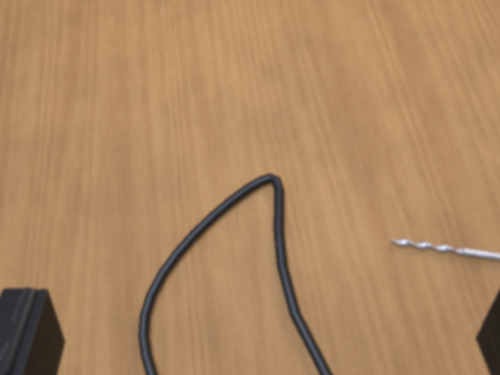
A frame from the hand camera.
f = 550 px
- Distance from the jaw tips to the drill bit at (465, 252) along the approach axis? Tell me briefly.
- 3.3 inches more.
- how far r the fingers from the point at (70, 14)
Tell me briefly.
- About 11.3 inches from the point at (70, 14).
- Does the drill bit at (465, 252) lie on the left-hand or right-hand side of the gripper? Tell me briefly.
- Right for the drill bit at (465, 252).
